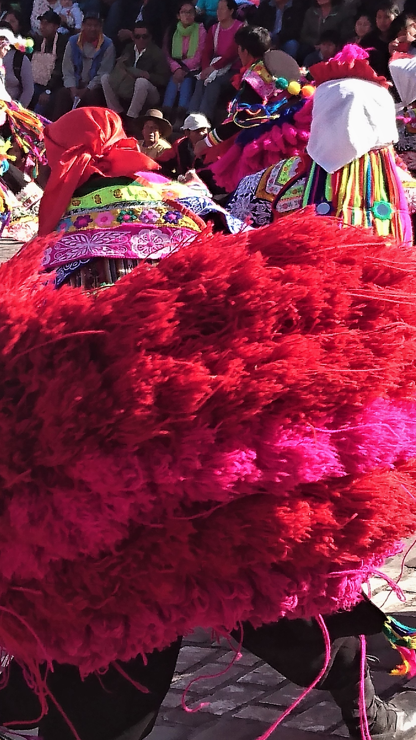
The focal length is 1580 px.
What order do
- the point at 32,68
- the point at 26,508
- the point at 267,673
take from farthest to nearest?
the point at 32,68
the point at 267,673
the point at 26,508

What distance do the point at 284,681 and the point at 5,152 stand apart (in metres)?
5.51

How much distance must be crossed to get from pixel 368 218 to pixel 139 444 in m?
2.36

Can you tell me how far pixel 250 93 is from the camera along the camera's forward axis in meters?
7.79

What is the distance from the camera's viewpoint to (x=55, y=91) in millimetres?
16639

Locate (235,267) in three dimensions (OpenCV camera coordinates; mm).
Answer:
(57, -208, 3210)

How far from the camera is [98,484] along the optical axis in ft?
9.96

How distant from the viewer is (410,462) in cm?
347

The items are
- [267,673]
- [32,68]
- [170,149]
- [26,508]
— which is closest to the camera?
[26,508]

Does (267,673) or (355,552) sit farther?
(267,673)

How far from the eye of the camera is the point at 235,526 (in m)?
3.17

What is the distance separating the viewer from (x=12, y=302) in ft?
10.3

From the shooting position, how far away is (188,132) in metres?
11.6

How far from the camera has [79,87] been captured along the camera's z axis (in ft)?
53.9

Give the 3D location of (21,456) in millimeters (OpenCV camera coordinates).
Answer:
(-362, 168, 3063)

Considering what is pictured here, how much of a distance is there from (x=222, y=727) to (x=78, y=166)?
164 cm

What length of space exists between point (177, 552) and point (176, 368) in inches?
14.7

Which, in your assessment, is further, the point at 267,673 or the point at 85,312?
the point at 267,673

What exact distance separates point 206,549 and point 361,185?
2.35 meters

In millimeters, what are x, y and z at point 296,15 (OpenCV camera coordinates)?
(881, -3527, 15702)

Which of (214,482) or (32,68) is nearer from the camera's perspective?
(214,482)

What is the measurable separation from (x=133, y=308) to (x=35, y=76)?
14176mm

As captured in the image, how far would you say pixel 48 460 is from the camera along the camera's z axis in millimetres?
3042
